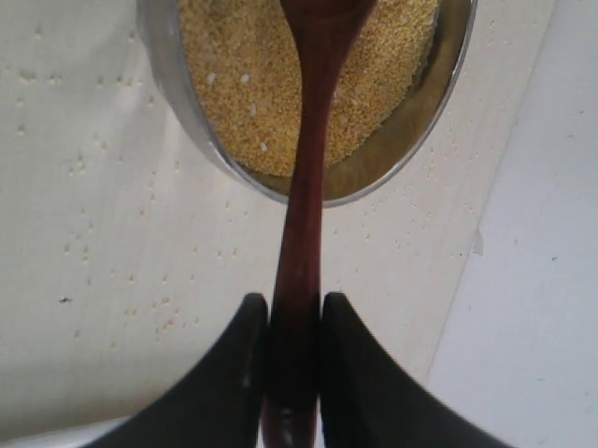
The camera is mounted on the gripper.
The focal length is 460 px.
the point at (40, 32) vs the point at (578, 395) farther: The point at (578, 395).
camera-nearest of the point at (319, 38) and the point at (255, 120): The point at (319, 38).
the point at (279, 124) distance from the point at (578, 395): 34.0 centimeters.
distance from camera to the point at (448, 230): 38.5 centimeters.
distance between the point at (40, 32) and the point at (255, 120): 7.4 centimeters.
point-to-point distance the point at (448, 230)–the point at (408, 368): 13.2 centimeters.
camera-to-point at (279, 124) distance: 17.1 centimeters.
